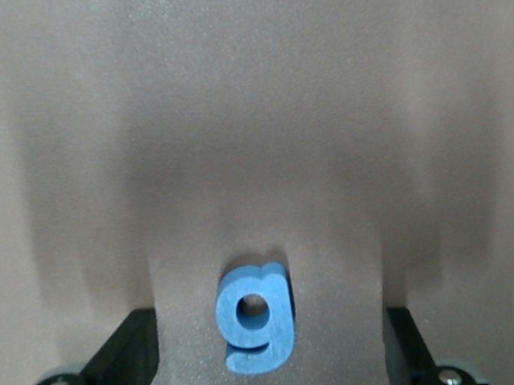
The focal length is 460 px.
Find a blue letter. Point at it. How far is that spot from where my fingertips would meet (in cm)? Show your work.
Where the fingertips would meet: at (271, 320), depth ≈ 16.4 cm
Blue letter: at (260, 340), depth ≈ 14.4 cm
Forward = object depth - fingertip depth = 14.4 - 16.4 = -2.0 cm
Right of the fingertips ≈ -0.2 cm
Down from the fingertips ≈ -0.1 cm
Total distance = sqrt(forward^2 + right^2 + down^2) = sqrt((-2.0)^2 + (-0.2)^2 + (-0.1)^2) = 2.0 cm
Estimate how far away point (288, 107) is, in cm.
14.3
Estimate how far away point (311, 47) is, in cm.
14.0
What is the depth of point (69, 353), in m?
0.15
